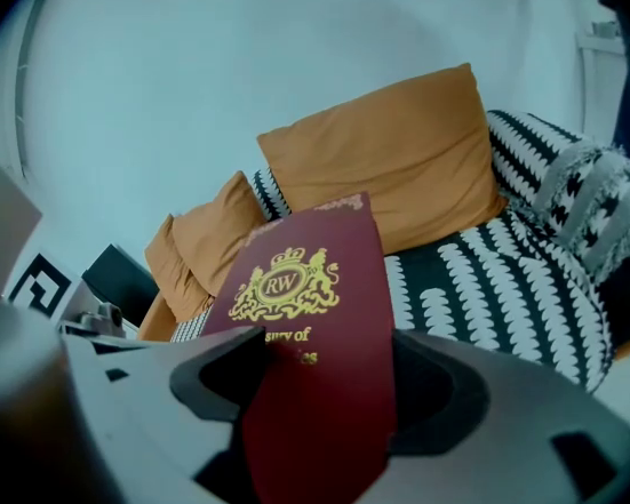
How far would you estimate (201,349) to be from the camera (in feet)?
0.180

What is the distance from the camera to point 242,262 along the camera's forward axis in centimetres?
14.2

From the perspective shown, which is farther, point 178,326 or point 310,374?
point 178,326

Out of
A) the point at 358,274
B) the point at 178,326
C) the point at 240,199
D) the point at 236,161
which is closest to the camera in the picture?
the point at 358,274

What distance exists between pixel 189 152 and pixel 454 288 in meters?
0.874

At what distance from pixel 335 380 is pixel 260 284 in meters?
0.079

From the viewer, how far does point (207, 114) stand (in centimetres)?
42.1

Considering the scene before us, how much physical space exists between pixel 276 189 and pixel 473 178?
511 millimetres

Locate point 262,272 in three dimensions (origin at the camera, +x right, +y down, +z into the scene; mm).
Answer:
(-39, 15, 125)

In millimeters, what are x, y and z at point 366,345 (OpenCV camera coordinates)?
(23, 43, 72)

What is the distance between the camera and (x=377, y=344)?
0.232 ft

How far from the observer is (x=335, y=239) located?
11.5 cm

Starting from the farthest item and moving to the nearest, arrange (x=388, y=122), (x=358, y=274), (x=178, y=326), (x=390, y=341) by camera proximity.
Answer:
(x=178, y=326) → (x=388, y=122) → (x=358, y=274) → (x=390, y=341)

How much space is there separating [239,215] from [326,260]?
357 millimetres

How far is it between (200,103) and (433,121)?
0.661m

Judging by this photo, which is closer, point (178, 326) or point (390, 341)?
point (390, 341)

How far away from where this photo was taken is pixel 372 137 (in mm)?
281

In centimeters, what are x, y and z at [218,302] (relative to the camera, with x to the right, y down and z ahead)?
(-7.8, 4.1, 13.0)

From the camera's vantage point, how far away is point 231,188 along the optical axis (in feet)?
1.237

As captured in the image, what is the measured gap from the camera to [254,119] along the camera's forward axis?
1.430ft

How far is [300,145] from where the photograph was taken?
32.7 centimetres

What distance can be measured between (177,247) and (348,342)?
0.777 meters

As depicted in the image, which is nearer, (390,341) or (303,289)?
(390,341)
